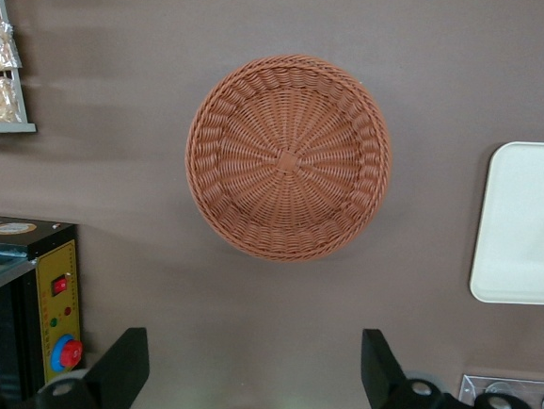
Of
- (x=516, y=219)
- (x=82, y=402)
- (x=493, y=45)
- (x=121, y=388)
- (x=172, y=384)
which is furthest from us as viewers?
(x=172, y=384)

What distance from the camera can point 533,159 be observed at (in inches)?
21.50

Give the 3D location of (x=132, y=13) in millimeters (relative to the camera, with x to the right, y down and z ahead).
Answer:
(-204, -279, 549)

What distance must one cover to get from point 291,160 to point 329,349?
34.2cm

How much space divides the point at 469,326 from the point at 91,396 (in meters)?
0.66

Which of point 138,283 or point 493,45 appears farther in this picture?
point 138,283

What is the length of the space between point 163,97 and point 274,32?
193 millimetres

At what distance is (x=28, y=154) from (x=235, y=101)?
35.4 cm

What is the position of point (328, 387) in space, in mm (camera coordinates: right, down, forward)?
(103, 337, 655)

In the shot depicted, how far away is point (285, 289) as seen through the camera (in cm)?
62.1

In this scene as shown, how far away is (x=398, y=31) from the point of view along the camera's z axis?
526mm

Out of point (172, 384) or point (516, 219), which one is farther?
point (172, 384)

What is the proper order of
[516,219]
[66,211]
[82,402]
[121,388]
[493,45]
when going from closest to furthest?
[82,402] → [121,388] → [493,45] → [516,219] → [66,211]

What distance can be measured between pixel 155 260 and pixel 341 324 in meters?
0.34

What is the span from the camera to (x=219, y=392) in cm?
67.3

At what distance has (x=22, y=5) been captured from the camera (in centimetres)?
55.8

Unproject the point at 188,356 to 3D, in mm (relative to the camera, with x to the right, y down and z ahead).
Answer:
(-152, 278, 662)

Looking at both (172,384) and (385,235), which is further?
(172,384)

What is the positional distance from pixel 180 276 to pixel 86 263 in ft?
0.54

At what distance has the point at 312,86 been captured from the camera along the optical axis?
20.75 inches

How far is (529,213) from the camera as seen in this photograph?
563 mm

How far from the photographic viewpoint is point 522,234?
0.57m

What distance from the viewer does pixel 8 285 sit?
1.663 ft
